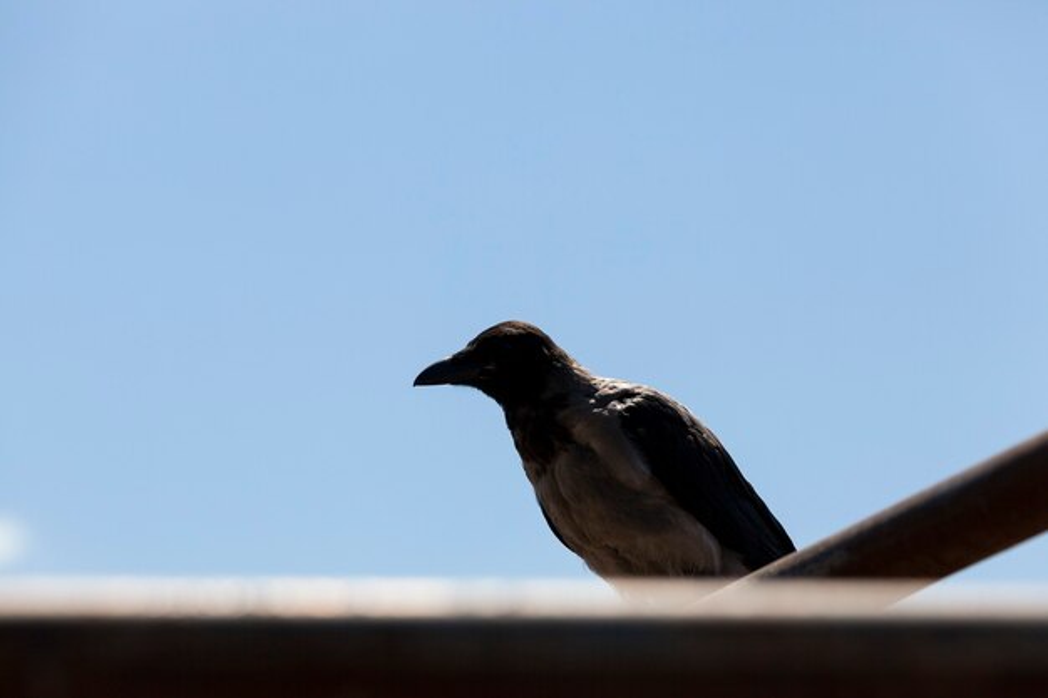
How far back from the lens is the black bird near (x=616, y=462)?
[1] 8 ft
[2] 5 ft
[2] 5 ft

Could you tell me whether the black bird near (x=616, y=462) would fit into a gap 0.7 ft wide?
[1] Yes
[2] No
[1] Yes

